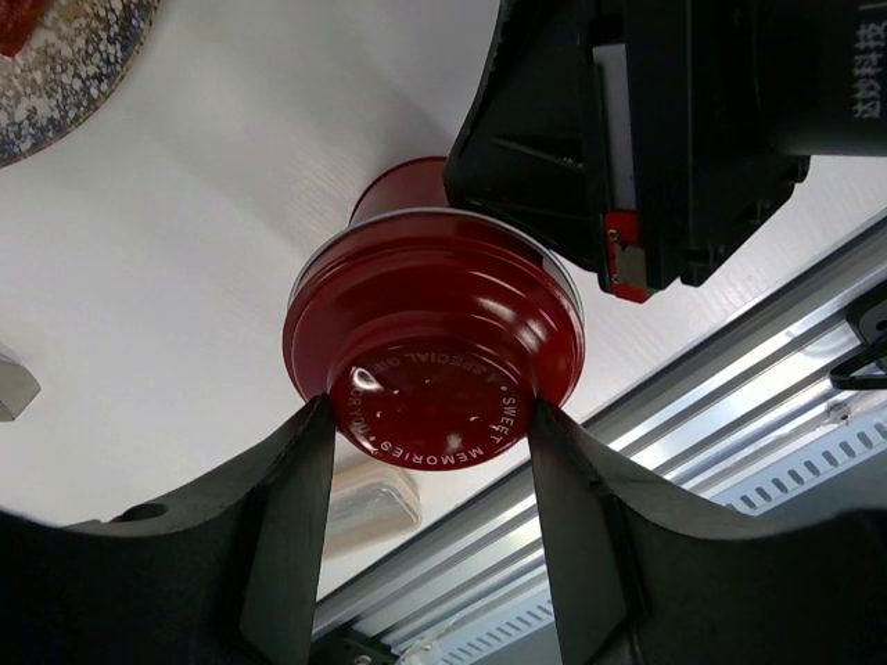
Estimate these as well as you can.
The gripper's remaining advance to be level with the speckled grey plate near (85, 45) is 0.13 metres.
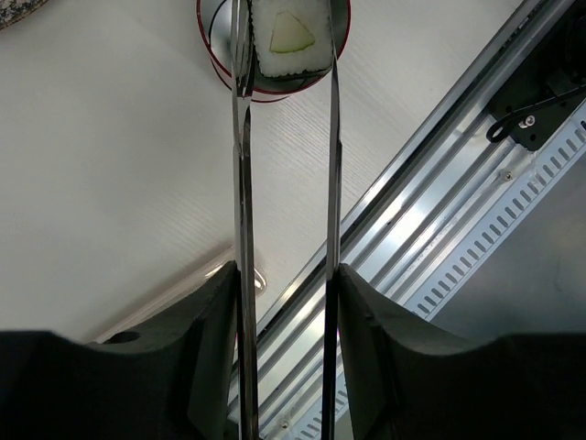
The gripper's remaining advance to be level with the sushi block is 0.11 metres.
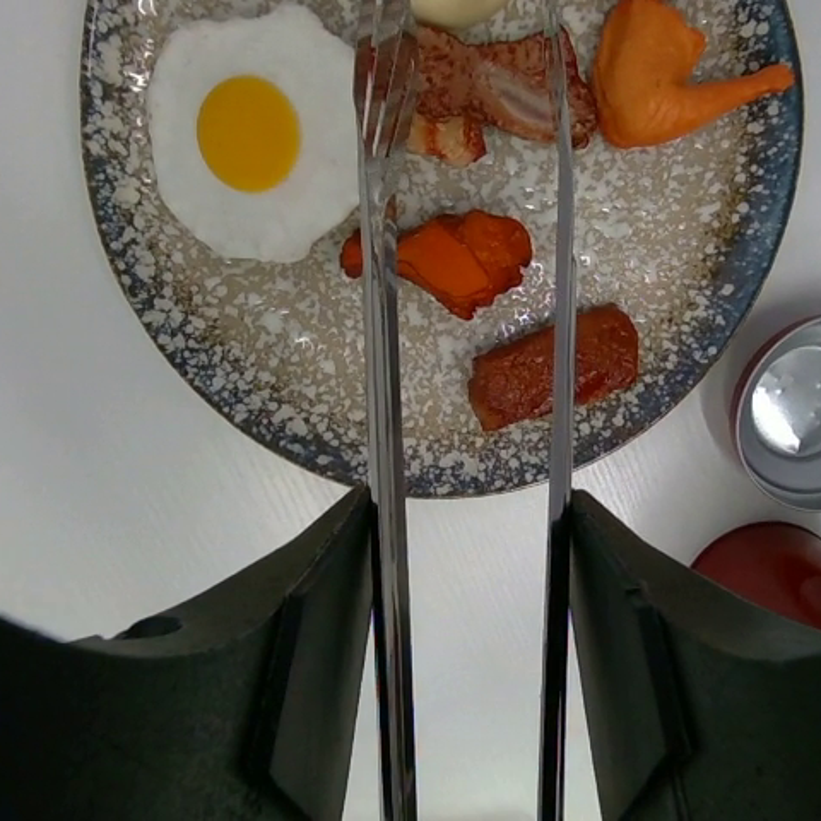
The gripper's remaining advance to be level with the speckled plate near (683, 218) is 0.16 metres.
